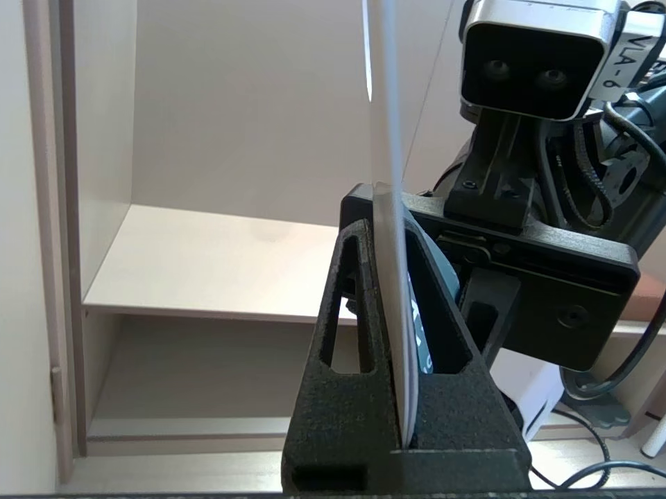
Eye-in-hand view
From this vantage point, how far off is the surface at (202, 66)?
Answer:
The depth is 102.4 cm.
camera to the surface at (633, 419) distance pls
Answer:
Around 130.7 cm.
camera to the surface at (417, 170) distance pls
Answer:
That's 124.9 cm.
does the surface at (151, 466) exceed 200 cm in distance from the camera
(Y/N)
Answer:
N.
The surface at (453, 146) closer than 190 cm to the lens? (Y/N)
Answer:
Y.
